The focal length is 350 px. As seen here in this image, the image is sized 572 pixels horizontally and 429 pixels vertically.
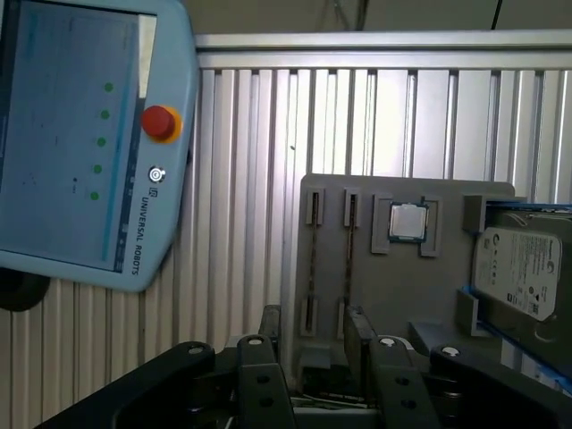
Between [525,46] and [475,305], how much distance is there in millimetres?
248

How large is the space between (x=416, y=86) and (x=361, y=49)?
0.066 meters

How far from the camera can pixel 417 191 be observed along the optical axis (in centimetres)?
34.1

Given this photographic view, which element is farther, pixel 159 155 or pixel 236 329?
pixel 236 329

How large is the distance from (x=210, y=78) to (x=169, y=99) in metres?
0.054

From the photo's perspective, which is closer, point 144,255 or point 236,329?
point 144,255

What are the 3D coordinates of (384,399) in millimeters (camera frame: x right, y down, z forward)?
(22, 41, 79)

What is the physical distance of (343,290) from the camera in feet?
1.160

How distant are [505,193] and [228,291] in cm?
29.4

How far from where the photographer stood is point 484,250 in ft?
1.030

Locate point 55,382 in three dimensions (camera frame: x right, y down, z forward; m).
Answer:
(-0.270, 0.191, 0.408)

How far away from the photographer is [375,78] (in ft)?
1.151

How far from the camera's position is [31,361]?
0.410 metres

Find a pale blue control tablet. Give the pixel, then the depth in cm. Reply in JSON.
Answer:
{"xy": [89, 135], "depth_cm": 35.2}

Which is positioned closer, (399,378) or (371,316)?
(399,378)

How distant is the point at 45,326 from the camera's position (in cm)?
40.6

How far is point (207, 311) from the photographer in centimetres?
38.1

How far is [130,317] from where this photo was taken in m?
0.390
